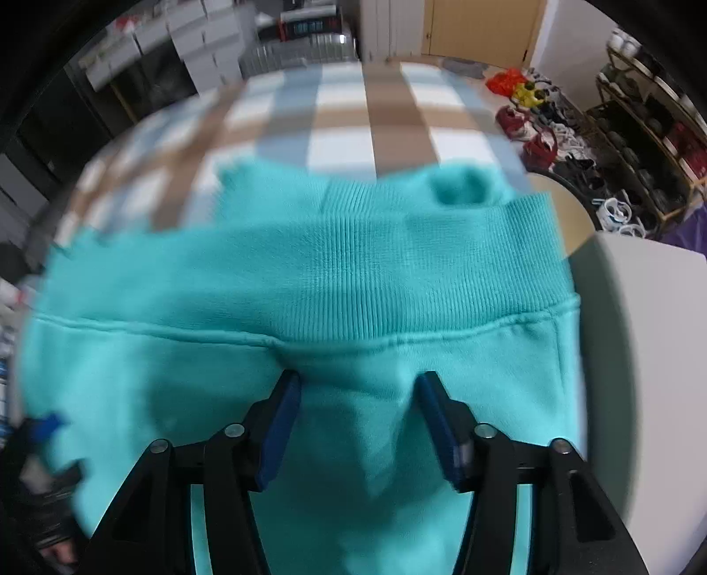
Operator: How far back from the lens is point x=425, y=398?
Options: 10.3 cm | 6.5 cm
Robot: 10.3 cm
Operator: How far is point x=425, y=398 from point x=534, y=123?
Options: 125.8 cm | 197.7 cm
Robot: 125.8 cm
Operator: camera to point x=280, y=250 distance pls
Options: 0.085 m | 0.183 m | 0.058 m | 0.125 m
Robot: 0.125 m
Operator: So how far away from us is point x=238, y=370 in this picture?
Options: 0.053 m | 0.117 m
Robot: 0.117 m
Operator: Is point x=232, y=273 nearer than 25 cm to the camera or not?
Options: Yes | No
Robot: Yes
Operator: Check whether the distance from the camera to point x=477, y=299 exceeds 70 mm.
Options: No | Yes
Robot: Yes
